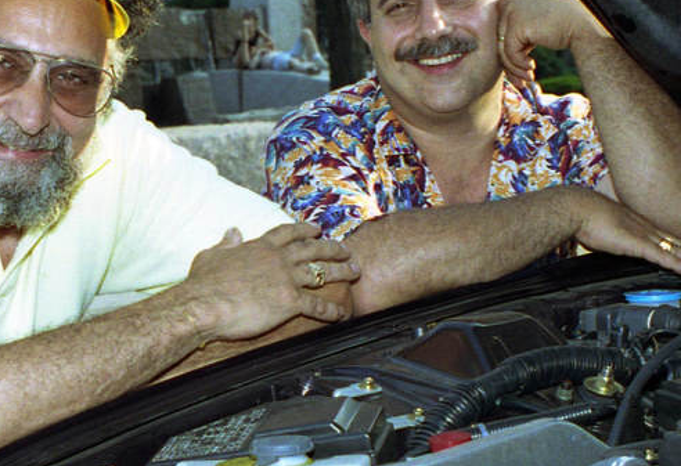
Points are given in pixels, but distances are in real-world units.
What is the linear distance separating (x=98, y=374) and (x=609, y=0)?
120cm

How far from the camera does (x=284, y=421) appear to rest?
1.48m

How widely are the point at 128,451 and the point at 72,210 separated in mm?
886

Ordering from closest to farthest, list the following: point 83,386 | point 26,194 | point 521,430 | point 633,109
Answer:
1. point 521,430
2. point 83,386
3. point 26,194
4. point 633,109

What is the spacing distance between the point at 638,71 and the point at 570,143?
329 millimetres

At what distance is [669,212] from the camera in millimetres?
2556

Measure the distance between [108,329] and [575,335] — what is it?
2.85 feet

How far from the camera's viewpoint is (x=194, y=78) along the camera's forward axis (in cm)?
909

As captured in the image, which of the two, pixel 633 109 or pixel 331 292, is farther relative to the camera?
pixel 633 109

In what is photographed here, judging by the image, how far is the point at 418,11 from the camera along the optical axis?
9.07ft

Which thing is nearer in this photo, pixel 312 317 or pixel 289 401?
pixel 289 401

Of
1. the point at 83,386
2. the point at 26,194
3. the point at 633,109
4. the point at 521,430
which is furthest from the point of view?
the point at 633,109

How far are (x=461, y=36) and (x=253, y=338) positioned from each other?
1.07 metres

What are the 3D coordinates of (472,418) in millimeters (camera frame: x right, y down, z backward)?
(194, 273, -1575)

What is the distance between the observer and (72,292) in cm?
231

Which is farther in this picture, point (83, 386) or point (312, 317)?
point (312, 317)

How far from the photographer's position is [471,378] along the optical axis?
1.75 m

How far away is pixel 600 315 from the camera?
1.98 m

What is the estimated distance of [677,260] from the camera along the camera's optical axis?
2262mm

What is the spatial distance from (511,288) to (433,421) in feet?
2.17

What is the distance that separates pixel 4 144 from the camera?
2138 millimetres

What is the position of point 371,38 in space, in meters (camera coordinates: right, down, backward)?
(0.09, -0.53, -2.91)

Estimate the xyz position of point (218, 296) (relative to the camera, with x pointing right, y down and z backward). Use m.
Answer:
(-0.24, 0.12, -2.05)
